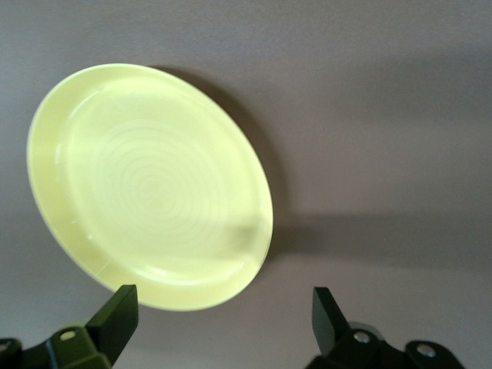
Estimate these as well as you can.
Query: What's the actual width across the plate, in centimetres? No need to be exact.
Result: Approximately 18 cm.
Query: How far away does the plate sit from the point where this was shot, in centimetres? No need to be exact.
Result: 21 cm.
